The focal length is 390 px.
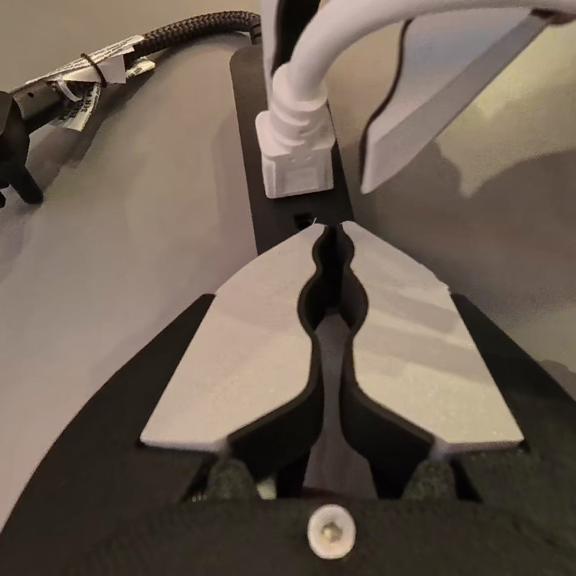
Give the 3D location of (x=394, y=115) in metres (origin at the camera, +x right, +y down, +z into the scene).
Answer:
(0.027, -0.043, 0.092)

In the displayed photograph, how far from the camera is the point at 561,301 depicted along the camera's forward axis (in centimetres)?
15.0

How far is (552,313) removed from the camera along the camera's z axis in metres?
0.149

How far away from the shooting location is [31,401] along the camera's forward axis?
169 millimetres

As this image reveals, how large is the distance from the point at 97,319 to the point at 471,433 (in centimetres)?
15.4

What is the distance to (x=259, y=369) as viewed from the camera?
0.078m

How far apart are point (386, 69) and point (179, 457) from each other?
0.190 metres

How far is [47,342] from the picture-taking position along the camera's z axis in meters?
0.173

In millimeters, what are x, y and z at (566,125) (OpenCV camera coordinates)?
(133, -77, 165)

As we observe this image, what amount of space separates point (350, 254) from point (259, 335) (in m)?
0.039

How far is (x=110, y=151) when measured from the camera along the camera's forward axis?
0.620 ft

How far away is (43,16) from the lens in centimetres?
21.0

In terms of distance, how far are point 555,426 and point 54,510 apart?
0.077 metres

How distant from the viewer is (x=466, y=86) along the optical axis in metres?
0.080

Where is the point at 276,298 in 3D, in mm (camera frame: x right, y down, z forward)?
(-2, 2, 94)

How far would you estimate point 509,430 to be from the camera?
6.2 centimetres
